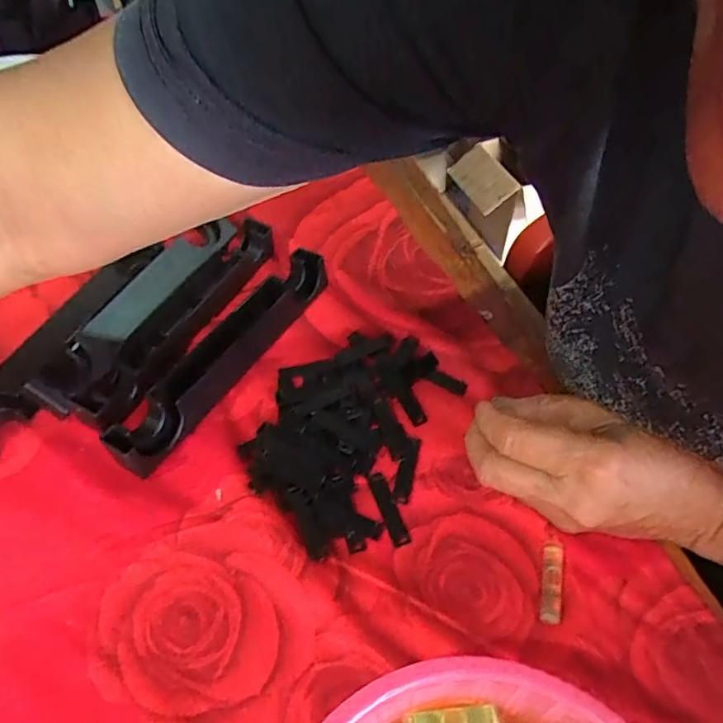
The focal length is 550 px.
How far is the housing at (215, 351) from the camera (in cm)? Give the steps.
Endpoints: (118, 461), (324, 266)
Actual span ≈ 19.2 cm
Span in the image = √((324 - 118)² + (461 - 266)²) = 284 px
Distance from the camera = focal length · actual span / span in the image = 550 · 19.2 / 284 = 37.2 cm
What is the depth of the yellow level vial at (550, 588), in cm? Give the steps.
Endpoints: (553, 541), (550, 625)
Actual span ≈ 4.4 cm
Span in the image = √((553 - 550)² + (625 - 541)²) = 84 px
Distance from the camera = focal length · actual span / span in the image = 550 · 4.4 / 84 = 28.8 cm
